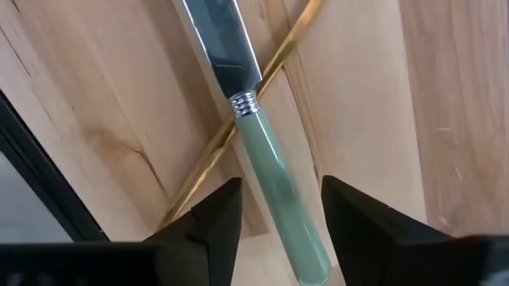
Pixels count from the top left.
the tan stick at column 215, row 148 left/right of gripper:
Left
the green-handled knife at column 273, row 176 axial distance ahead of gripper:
6 mm
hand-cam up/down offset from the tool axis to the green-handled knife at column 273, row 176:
Up: 2 mm
